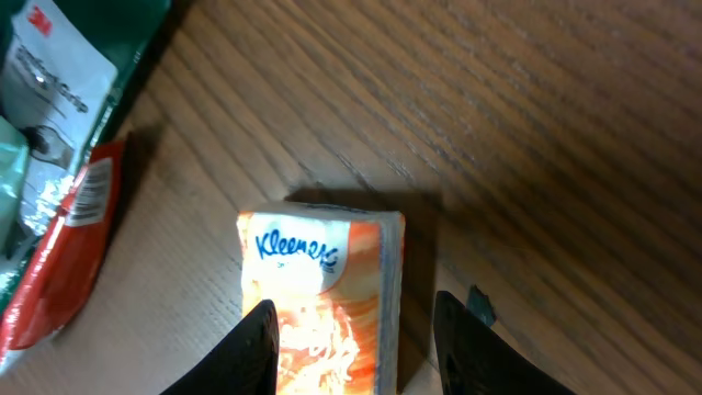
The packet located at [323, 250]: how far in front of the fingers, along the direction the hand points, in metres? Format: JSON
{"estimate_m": 0.017}
